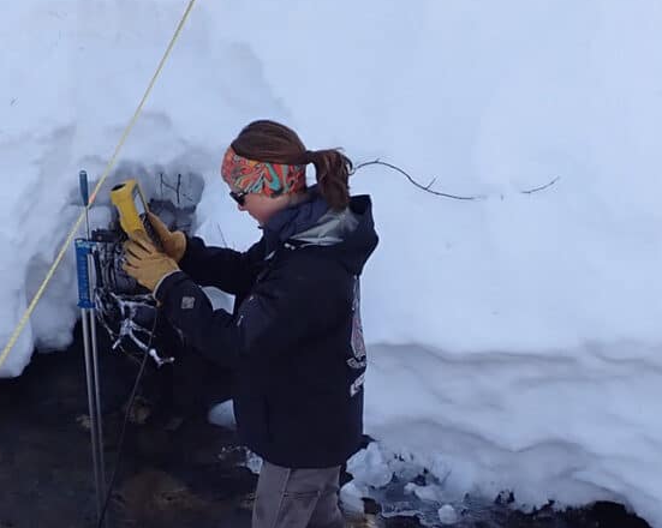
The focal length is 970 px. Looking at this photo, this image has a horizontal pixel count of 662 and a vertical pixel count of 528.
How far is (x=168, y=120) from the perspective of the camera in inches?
178

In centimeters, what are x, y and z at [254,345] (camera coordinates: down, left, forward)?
(21, 20, 248)

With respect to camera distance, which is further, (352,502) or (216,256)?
(352,502)

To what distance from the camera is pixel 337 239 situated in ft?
8.39

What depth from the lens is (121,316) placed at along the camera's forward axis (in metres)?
4.46

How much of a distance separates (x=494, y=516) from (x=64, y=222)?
7.32ft

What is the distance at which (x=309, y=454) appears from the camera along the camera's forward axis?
2657mm

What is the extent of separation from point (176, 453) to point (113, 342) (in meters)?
0.72

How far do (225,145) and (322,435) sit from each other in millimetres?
2059

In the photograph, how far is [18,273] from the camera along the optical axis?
414cm

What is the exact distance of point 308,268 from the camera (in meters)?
2.50

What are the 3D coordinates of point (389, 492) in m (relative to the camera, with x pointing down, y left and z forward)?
(0.94, -0.24, 3.99)

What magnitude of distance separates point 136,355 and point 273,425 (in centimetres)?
205

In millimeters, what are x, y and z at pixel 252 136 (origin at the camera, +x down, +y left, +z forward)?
(-335, 207, 2566)

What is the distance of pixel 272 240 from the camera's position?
266cm

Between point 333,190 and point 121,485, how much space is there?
6.55 feet

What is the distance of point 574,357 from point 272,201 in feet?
5.15

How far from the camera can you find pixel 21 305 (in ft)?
13.8

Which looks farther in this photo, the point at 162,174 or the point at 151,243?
the point at 162,174

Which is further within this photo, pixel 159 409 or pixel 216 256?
pixel 159 409

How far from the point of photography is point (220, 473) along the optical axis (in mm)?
4031
